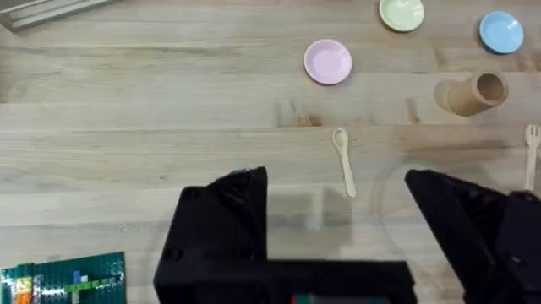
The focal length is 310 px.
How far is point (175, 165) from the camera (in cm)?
47.0
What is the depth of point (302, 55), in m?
0.515
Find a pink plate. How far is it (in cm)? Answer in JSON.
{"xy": [327, 57], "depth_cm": 51.2}
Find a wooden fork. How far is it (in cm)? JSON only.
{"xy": [532, 133], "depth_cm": 51.6}
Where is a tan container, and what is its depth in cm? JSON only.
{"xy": [467, 97], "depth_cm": 47.9}
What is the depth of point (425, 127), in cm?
50.8
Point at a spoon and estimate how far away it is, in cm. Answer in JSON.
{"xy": [341, 140], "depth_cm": 49.5}
